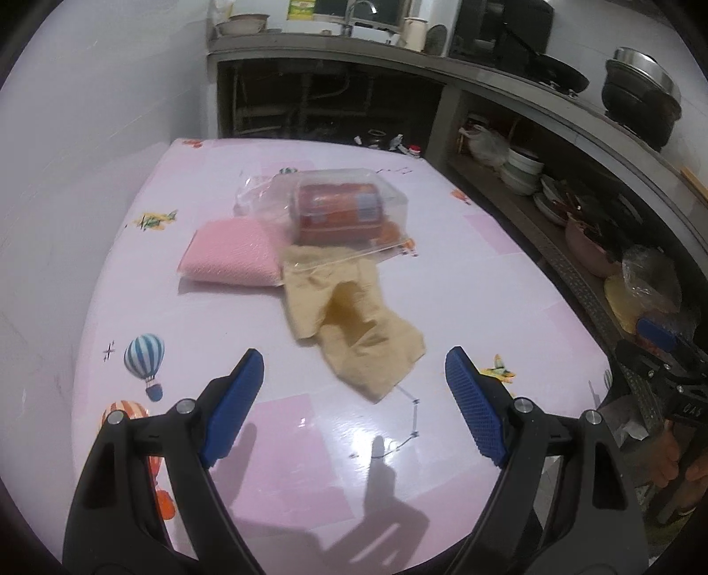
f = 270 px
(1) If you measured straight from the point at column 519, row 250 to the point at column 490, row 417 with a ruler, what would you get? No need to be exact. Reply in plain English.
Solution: The point at column 519, row 250 and the point at column 490, row 417 sit about 381 mm from each other.
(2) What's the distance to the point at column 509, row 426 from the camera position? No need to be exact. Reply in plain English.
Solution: The point at column 509, row 426 appears at a camera distance of 65 mm.
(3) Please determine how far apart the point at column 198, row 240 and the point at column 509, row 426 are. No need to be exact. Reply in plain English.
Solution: The distance from the point at column 198, row 240 to the point at column 509, row 426 is 273 mm.
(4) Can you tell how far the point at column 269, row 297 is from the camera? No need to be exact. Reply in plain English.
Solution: Seen from the camera, the point at column 269, row 297 lies at a depth of 238 mm.
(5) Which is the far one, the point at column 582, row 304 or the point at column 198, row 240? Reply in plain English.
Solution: Measured from the camera, the farther of the point at column 582, row 304 and the point at column 198, row 240 is the point at column 582, row 304.
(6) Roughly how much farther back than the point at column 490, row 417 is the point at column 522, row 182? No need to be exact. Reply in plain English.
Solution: The point at column 522, row 182 sits deeper in the scene than the point at column 490, row 417, by 738 mm.
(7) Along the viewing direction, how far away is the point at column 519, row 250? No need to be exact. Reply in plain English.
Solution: The z-distance from the camera to the point at column 519, row 250 is 371 mm.
